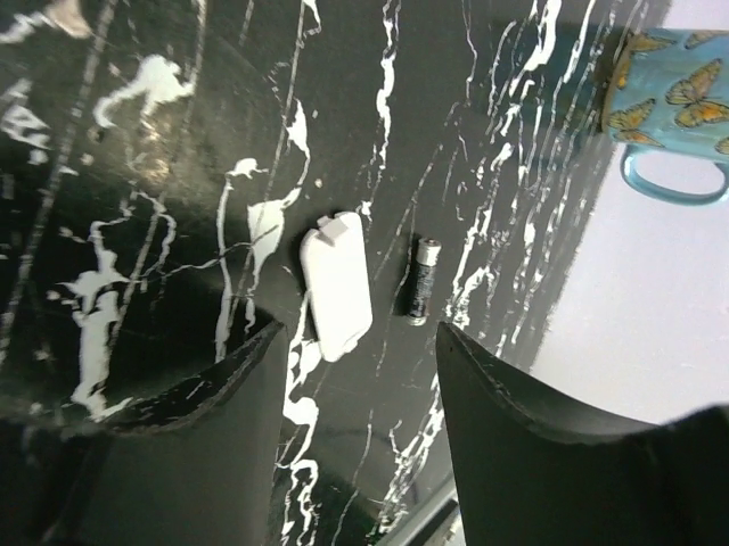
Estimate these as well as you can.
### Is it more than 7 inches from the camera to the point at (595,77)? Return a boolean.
true

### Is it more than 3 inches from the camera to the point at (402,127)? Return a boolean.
true

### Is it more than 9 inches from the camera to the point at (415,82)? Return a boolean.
false

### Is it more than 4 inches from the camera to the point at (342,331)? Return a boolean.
true

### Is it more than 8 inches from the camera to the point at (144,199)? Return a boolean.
false

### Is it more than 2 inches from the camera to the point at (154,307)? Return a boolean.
true

